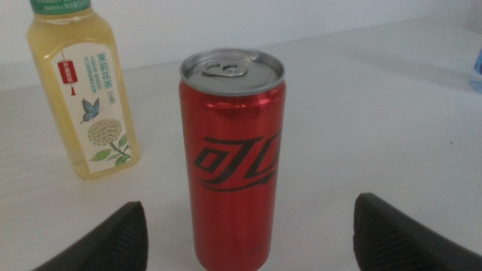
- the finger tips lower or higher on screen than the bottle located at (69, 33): lower
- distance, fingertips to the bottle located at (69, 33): 21.2 cm
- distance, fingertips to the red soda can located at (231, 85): 7.2 cm
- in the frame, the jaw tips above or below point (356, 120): below
